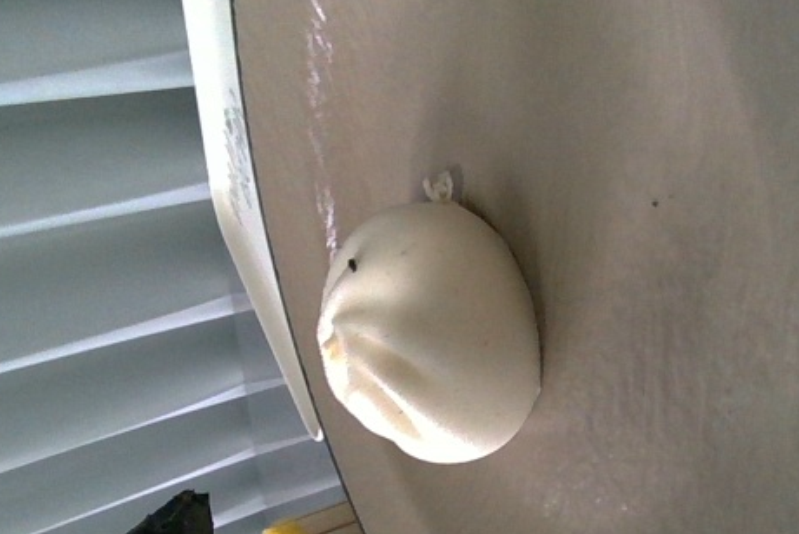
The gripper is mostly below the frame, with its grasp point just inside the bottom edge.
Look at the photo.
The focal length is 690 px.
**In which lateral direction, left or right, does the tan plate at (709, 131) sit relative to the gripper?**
right

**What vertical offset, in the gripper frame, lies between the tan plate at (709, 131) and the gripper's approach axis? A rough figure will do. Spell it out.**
two inches up

